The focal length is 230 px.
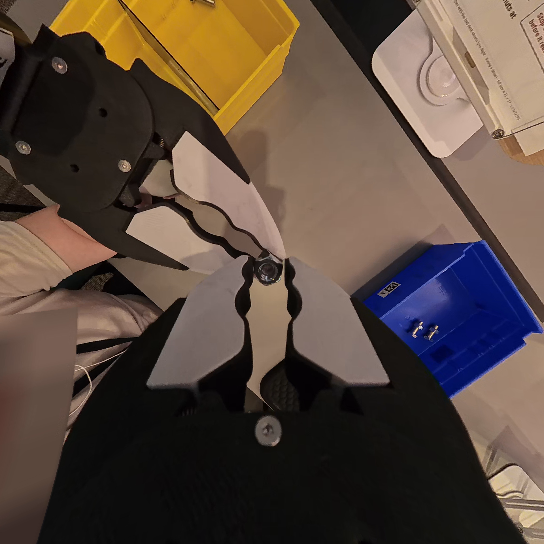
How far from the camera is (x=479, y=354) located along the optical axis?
431 mm

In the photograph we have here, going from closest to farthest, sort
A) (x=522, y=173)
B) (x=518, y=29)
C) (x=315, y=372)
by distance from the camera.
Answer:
(x=315, y=372) → (x=518, y=29) → (x=522, y=173)

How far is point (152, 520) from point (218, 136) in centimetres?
14.0

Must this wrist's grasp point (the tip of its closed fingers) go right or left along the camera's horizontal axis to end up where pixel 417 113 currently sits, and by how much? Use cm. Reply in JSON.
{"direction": "right", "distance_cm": 26.3}

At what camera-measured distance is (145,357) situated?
0.233 ft

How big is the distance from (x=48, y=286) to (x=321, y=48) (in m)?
0.595

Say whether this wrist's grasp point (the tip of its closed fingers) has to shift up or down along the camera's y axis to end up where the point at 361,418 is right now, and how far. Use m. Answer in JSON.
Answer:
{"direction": "down", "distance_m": 0.040}

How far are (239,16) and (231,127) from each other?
0.518 ft

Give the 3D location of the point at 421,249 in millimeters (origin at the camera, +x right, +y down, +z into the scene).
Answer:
(305, -45, 465)

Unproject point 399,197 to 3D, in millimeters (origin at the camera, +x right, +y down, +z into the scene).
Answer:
(246, -145, 442)

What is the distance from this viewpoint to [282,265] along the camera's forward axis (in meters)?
0.135

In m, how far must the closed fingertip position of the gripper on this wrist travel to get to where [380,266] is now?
0.395

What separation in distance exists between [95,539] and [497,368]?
2.489 ft

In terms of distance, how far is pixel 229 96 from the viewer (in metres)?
0.398

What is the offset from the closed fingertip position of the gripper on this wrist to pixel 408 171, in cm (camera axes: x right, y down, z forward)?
(26.0, -18.5, 28.8)

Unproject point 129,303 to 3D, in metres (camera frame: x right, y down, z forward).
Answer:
(-0.319, 0.071, 0.510)

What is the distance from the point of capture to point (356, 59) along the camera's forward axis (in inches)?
15.47

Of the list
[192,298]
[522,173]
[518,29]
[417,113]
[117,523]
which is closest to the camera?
[117,523]

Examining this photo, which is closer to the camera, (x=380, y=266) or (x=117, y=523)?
(x=117, y=523)

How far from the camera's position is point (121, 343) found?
42.3 cm

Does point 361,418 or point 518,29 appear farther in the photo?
point 518,29

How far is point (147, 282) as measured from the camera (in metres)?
0.460

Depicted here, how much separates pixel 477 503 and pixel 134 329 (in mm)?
534

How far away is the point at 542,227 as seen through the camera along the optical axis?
0.463 metres

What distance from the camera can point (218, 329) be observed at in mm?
81

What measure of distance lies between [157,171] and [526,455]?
3.455 ft

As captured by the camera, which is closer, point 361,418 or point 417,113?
point 361,418
